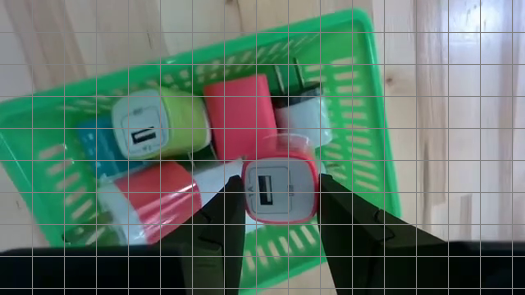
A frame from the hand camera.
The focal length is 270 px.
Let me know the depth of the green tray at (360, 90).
From where the picture was taken, the green tray at (360, 90) is about 5.2 inches away.
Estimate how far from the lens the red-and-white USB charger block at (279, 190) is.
The red-and-white USB charger block at (279, 190) sits 3.9 inches from the camera.
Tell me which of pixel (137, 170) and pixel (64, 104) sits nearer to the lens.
Of pixel (137, 170) and pixel (64, 104), the camera is closer to pixel (64, 104).
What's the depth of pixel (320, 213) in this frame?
Measured from the camera, pixel (320, 213) is 3.8 inches away.
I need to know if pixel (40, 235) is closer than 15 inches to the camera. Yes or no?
yes
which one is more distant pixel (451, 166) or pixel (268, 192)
Comparing pixel (451, 166) with pixel (268, 192), the object at greater depth is pixel (451, 166).
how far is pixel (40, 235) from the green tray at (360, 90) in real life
The estimated distance from pixel (40, 235) to the green tray at (360, 90) is 8.1 inches.
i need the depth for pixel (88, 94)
The range from the camera to pixel (88, 94) is 3.8 inches.
